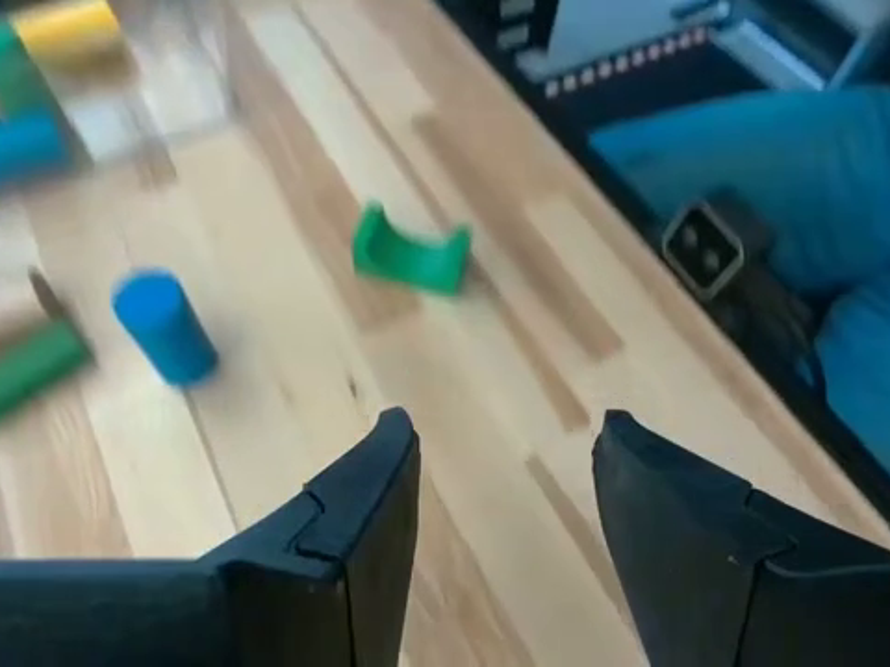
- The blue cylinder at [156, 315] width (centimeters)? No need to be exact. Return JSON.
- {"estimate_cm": 3}
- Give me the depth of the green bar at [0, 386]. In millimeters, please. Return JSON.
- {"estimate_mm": 283}
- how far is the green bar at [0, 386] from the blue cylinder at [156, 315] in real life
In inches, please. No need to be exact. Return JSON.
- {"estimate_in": 4}
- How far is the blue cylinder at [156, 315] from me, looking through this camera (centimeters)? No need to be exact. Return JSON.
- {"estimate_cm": 25}
